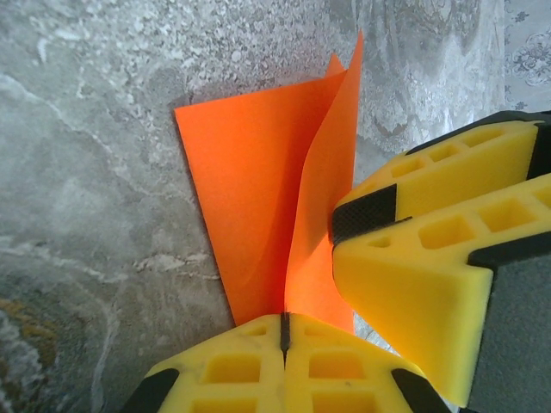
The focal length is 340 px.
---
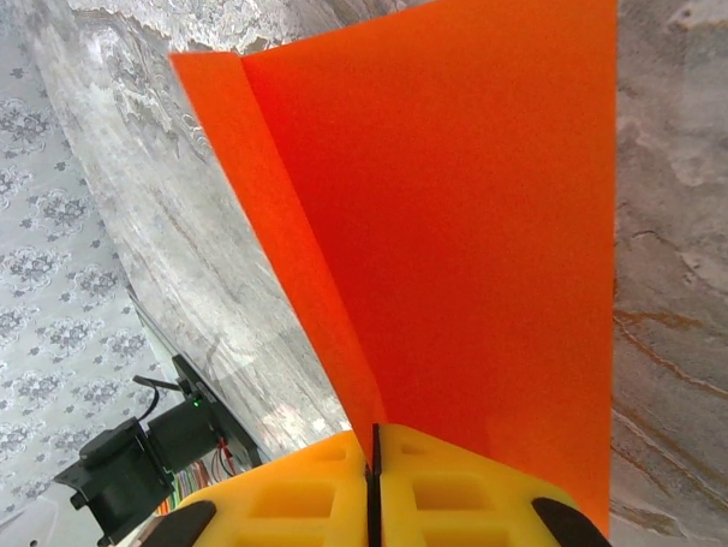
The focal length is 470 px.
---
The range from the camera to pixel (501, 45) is 81 mm.
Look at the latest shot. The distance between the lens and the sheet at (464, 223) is 103 mm.
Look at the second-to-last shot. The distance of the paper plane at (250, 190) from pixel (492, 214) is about 57 mm.
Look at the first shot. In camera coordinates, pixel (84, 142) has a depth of 59 mm.
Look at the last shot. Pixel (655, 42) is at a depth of 66 mm.
